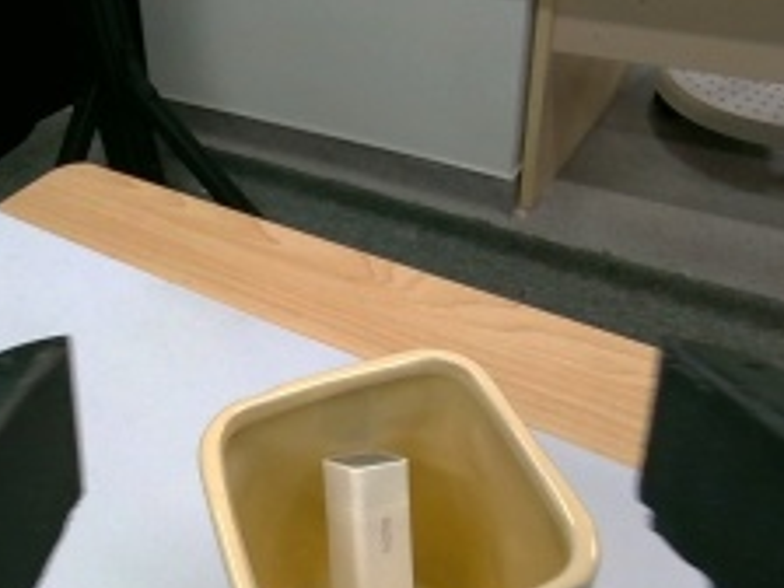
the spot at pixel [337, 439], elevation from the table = 0.087 m
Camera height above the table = 0.258 m
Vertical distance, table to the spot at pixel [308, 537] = 0.046 m
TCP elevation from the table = 0.176 m
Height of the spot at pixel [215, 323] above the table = 0.000 m
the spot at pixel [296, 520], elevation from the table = 0.057 m
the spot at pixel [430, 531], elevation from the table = 0.036 m
